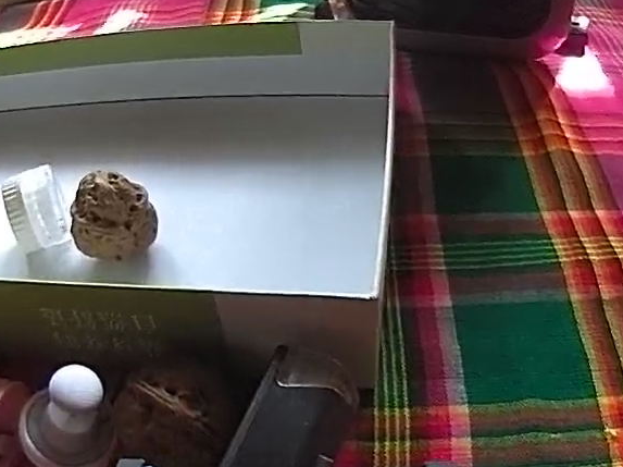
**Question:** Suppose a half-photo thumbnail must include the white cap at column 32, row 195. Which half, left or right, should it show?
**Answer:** left

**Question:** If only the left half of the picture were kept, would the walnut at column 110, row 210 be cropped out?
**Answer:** no

